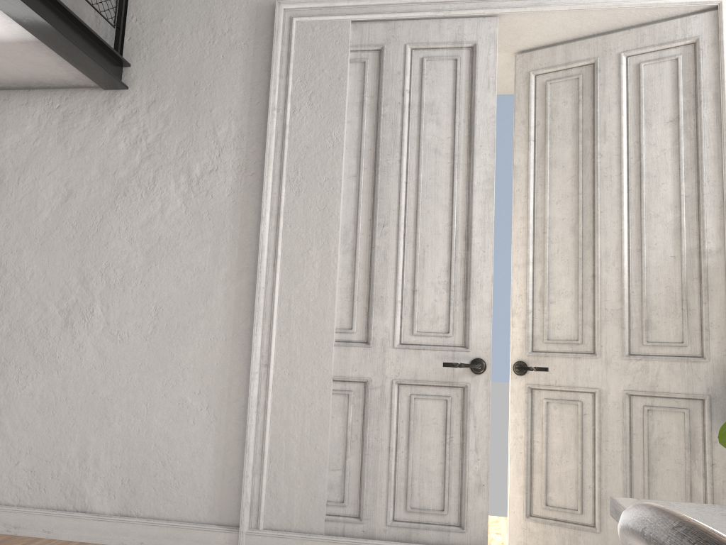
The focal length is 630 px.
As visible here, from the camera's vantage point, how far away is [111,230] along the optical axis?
3.47 metres

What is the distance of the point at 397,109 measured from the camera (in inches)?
131

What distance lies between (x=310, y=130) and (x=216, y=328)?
116 cm

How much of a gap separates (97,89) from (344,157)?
151 centimetres

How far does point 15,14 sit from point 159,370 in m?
1.80

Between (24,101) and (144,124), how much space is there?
784mm

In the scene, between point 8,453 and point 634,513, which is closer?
point 634,513

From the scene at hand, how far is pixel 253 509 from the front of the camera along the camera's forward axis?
3129 mm

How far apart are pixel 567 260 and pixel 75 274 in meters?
2.69

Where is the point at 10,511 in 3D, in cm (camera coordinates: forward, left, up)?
(330, 185, -122)

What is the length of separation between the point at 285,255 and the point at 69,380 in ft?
4.45

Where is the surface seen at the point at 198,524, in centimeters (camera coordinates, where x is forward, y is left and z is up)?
(315, 83, -124)

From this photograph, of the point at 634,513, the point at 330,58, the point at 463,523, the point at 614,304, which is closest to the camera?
the point at 634,513

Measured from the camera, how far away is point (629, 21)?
3322 millimetres

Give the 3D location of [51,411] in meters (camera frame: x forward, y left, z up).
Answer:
(3.38, 1.67, -0.72)

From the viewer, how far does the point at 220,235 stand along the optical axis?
3364 mm

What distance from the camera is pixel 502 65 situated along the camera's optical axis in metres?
3.87

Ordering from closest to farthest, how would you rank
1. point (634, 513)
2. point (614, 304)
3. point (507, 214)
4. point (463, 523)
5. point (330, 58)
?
point (634, 513) < point (463, 523) < point (614, 304) < point (330, 58) < point (507, 214)

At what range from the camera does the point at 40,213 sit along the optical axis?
140 inches

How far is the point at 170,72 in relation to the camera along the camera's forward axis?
3.54 metres

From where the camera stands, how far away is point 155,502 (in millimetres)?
3219

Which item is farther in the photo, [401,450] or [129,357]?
[129,357]

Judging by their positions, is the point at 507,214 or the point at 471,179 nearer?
the point at 471,179
